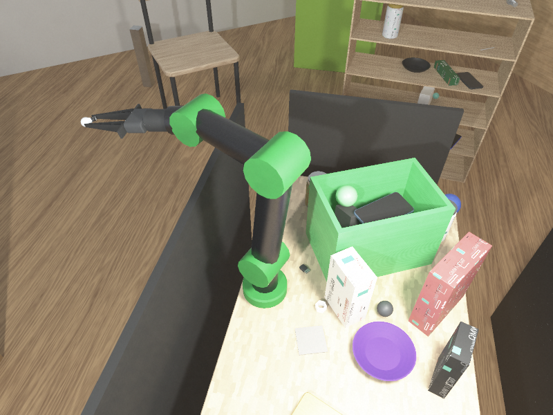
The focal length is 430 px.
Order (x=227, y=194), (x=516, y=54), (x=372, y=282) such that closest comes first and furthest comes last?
(x=372, y=282) < (x=227, y=194) < (x=516, y=54)

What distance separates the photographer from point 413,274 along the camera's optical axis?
1.15 meters

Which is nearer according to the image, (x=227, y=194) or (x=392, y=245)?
(x=392, y=245)

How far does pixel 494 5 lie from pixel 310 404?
5.904ft

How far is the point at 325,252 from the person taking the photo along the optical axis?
1.10 metres

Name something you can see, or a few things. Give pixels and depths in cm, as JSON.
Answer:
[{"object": "box", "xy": [349, 286], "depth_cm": 94.1}, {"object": "ball", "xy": [385, 308], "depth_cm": 103.9}, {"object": "phone", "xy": [383, 209], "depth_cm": 110.3}, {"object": "plate", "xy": [384, 351], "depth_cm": 99.7}]

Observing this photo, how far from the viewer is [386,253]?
1079 mm

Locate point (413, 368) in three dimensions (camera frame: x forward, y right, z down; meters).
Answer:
(0.950, 0.304, 0.358)

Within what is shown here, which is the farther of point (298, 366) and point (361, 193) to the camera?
point (361, 193)

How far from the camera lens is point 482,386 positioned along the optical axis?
1585mm

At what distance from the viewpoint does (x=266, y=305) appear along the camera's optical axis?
3.498ft

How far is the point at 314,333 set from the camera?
103.0cm

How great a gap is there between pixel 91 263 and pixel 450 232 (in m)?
1.56

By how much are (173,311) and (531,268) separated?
1.24 meters

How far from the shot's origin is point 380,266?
1.11 metres

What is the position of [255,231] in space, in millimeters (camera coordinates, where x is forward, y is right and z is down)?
(917, -45, 51)

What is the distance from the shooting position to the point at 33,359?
1653 millimetres

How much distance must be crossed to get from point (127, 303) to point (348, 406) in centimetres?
121.0
